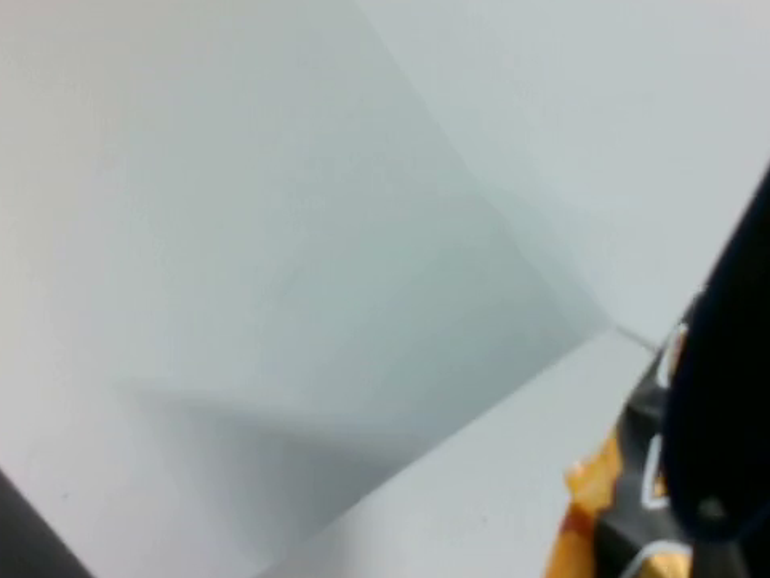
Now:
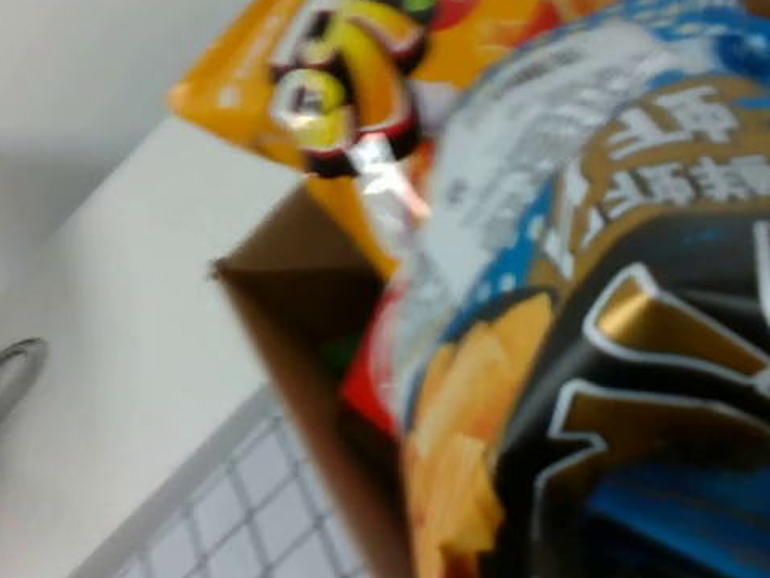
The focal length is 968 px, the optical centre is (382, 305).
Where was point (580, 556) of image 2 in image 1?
on the gripper
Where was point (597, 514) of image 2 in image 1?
on the gripper
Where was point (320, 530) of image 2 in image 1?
out of view
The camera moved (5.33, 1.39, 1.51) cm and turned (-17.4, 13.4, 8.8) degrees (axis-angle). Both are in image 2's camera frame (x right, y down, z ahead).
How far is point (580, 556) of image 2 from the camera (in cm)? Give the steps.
In image 1: it moves with the camera, so can't triangulate
Depth ≈ 9.7 cm
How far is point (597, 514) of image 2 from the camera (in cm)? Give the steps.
In image 1: it moves with the camera, so can't triangulate
Depth ≈ 9.9 cm
